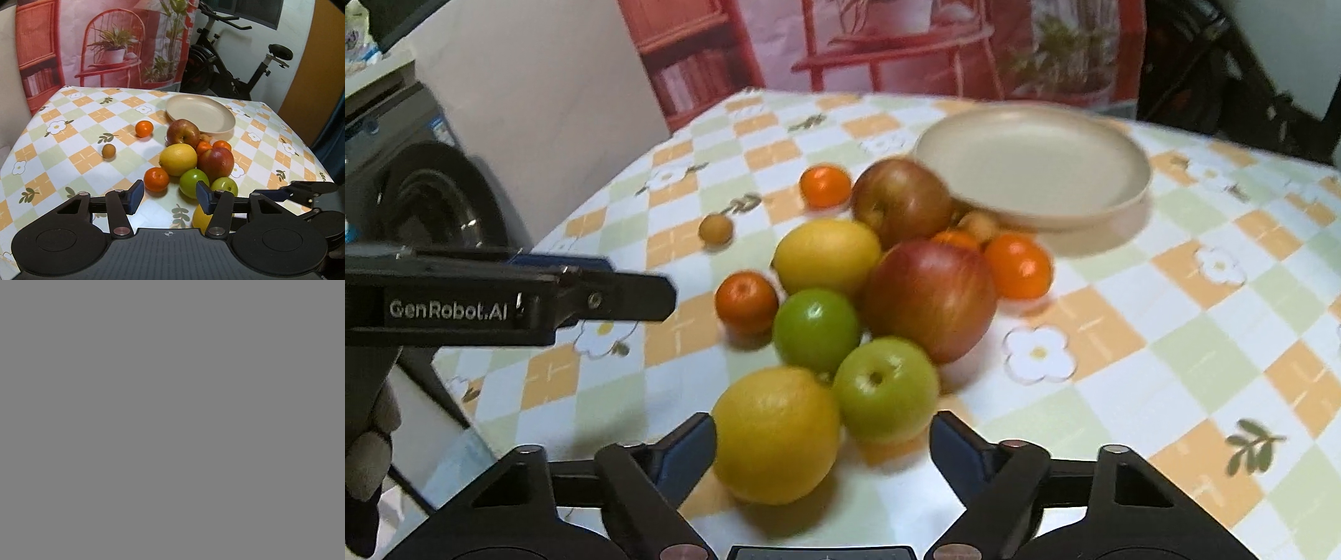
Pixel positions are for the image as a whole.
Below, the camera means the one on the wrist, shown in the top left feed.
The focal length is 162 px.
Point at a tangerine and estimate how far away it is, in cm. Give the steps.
Position in the image: (156, 179)
Endpoints: (156, 167), (156, 192)
Apparent size = 192 - 167 = 25 px
Physical size ≈ 4.0 cm
Distance from the camera = focal length · physical size / apparent size = 162 · 4.0 / 25 = 25.9 cm
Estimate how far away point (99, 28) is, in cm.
60.3
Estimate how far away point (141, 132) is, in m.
0.33
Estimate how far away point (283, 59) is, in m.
0.93
